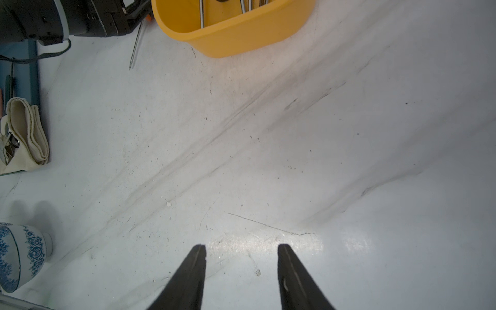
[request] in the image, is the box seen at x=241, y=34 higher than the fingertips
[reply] Yes.
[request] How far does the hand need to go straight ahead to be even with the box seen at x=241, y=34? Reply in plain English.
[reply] Looking down the gripper's axis, the fingertips are behind the box seen at x=241, y=34 by 12.7 centimeters.
